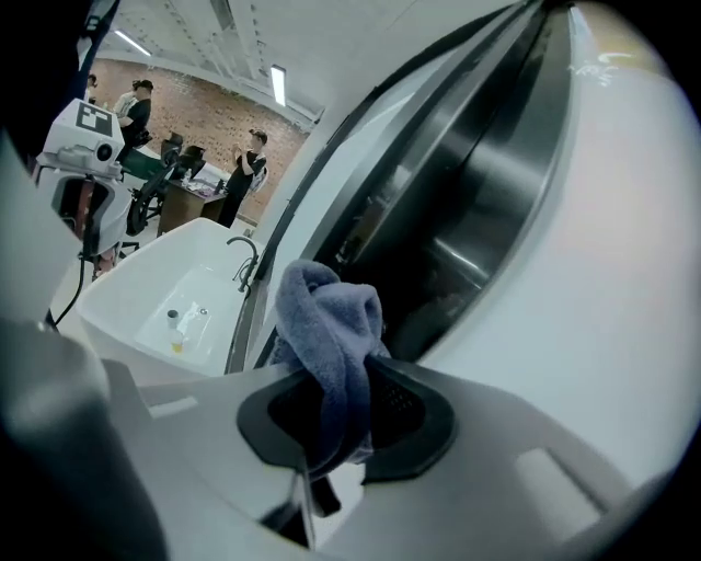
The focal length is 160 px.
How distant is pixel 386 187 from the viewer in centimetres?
13.7

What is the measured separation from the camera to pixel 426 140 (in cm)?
11.4

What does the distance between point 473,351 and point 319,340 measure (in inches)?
3.59

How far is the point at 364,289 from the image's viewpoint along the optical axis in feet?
0.36

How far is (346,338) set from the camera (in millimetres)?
97

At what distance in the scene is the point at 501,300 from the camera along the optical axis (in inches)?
3.03

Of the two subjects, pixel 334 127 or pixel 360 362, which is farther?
pixel 334 127

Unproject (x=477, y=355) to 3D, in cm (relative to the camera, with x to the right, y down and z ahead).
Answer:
(7.4, 4.7, 7.8)

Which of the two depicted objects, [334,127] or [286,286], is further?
[334,127]

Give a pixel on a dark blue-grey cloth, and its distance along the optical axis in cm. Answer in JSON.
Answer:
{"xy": [325, 341], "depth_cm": 8.8}

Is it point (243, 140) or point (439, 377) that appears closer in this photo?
point (439, 377)

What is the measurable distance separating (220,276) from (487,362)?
193.9 centimetres

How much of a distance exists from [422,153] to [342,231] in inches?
4.07

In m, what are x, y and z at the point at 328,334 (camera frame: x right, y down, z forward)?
(-0.013, 0.033, 0.090)

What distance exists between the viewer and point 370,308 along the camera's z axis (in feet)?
0.37

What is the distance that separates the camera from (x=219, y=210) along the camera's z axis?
70.88 inches

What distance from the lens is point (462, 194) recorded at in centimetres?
11.0

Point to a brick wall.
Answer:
[208, 122]

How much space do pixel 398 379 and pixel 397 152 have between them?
0.19m
